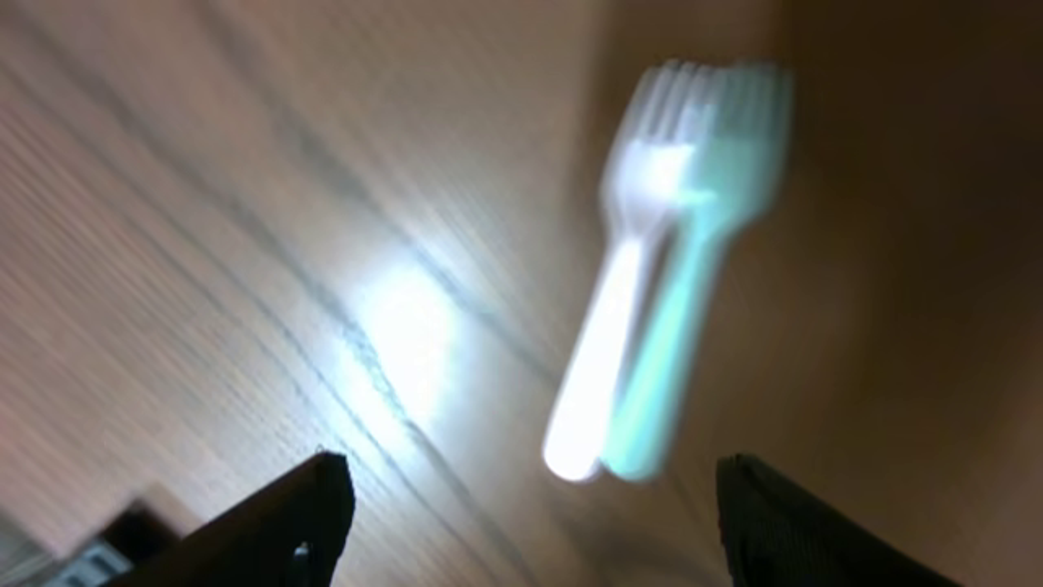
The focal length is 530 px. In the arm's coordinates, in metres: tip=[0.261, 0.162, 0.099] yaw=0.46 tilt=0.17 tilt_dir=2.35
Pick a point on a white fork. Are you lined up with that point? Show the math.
White fork: at (660, 132)
Going straight down, the gripper lands at: (540, 297)
Offset right in the image ~ 0.040 m
Offset up in the image ~ 0.061 m
Image right, in the arm's axes = (cos(yaw), sin(yaw)) = (cos(0.46), sin(0.46)) = (0.896, 0.444)
Image up, in the arm's axes = (-sin(yaw), cos(yaw)) = (-0.444, 0.896)
Move = offset right * image right + offset up * image up = 0.040 * (0.896, 0.444) + 0.061 * (-0.444, 0.896) = (0.009, 0.072) m
Goal = tip + move = (0.261, 0.162) + (0.009, 0.072) = (0.270, 0.234) m
Distance to move = sqrt(0.009**2 + 0.072**2) = 0.073 m
Lined up (within 0.02 m)? 0.073 >= 0.02, so no
